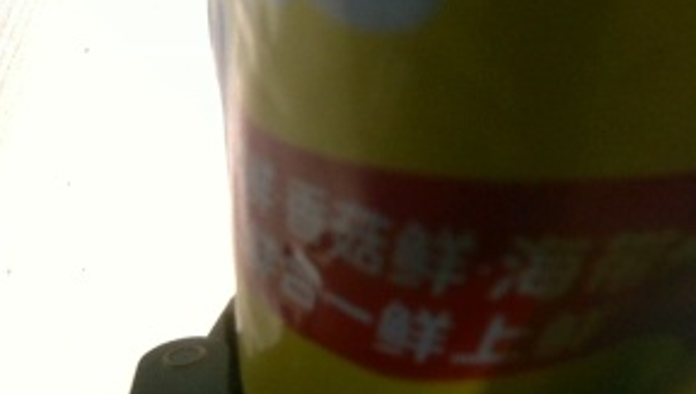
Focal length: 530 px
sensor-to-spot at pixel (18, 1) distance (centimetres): 18
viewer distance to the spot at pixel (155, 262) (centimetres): 28
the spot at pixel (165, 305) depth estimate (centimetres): 30
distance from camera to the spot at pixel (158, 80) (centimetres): 24
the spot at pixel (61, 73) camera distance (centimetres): 20
